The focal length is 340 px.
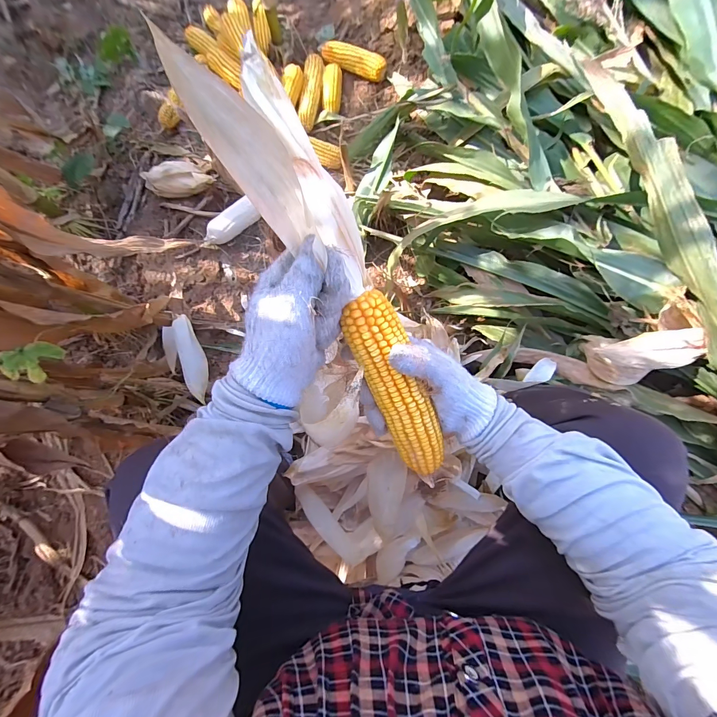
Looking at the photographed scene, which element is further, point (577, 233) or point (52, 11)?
point (52, 11)

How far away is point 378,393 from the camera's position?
322 millimetres

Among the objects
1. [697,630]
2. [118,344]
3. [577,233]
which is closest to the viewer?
[697,630]

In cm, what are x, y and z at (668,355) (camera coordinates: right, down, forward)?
(50.1, -0.5, 54.7)

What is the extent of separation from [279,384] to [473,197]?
65.5 cm

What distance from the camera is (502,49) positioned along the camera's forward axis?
62.1 centimetres

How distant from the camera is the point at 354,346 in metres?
0.309

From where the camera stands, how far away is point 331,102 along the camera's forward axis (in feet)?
2.959

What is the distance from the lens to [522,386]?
0.632 meters

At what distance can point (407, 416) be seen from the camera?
32.1cm

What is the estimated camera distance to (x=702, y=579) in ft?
0.817

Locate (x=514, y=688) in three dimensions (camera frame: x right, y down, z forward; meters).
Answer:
(0.109, 0.230, 0.235)

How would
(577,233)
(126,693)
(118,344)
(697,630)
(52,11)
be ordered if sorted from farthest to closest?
(52,11), (118,344), (577,233), (697,630), (126,693)

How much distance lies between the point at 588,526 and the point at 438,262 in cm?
63.3

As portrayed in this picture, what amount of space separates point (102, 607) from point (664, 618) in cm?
40.7

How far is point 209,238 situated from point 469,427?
0.787 metres

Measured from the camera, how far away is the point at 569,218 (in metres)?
0.621

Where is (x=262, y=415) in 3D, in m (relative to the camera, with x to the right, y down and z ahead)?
(-0.078, 0.046, 0.272)

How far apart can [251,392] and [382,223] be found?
0.669m

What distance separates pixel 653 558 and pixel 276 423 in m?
0.322

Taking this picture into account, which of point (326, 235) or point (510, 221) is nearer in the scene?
point (326, 235)

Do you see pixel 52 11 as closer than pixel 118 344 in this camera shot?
No

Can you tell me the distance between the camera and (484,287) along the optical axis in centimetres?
73.8
